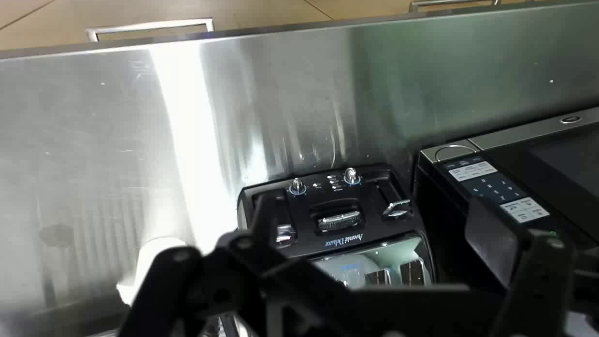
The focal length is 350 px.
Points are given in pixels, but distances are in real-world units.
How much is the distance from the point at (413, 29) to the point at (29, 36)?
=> The distance is about 59.7 cm.
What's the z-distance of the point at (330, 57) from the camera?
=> 50.7 cm.
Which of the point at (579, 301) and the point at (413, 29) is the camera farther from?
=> The point at (413, 29) sits farther back.
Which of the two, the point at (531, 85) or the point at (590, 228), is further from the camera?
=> That would be the point at (531, 85).
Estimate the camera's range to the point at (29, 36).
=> Estimated at 57.1 cm.
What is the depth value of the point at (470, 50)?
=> I'd estimate 55.7 cm.
